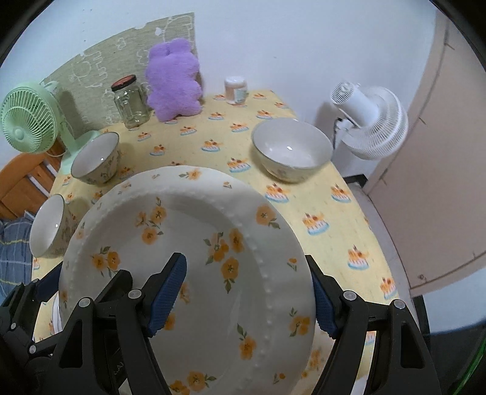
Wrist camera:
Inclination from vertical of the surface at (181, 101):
7 deg
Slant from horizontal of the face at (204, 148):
0 deg
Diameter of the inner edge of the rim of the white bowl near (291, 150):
0.119 m
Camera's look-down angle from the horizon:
56 deg
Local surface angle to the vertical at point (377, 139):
29 deg
